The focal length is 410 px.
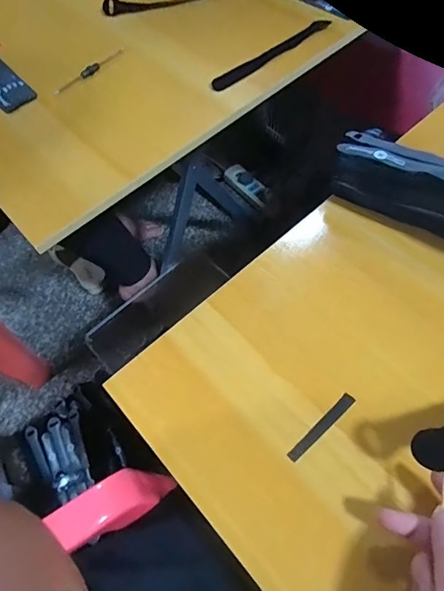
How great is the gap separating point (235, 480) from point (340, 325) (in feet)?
0.546

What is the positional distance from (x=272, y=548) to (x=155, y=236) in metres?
0.916

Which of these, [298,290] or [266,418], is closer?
[266,418]

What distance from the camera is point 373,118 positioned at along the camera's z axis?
1091 millimetres

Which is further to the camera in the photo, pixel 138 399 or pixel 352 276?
pixel 352 276

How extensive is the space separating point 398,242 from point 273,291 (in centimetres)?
14.0

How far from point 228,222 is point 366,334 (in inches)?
32.46

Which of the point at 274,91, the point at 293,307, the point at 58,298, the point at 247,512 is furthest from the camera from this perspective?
the point at 58,298

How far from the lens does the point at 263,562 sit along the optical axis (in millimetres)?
292

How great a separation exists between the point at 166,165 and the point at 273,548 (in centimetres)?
38.8

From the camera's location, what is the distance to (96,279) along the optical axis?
3.341 feet

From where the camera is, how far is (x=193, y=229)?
114.2cm

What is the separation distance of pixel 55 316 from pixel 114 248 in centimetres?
22.1

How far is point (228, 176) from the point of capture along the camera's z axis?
124.6 centimetres

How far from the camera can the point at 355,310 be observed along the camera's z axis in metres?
0.391

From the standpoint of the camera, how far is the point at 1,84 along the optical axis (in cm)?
57.4

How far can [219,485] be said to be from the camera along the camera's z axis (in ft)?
1.053

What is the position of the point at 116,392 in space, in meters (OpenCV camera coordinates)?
(-0.094, 0.086, 0.365)

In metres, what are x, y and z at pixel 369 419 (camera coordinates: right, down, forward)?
(0.121, 0.102, 0.338)

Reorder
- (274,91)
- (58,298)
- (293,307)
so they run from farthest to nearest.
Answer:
(58,298) → (274,91) → (293,307)

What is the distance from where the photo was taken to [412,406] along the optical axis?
1.113ft

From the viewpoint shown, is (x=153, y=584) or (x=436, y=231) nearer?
(x=153, y=584)

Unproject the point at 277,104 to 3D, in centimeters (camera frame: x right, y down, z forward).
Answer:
(15.6, -54.1, 116.7)
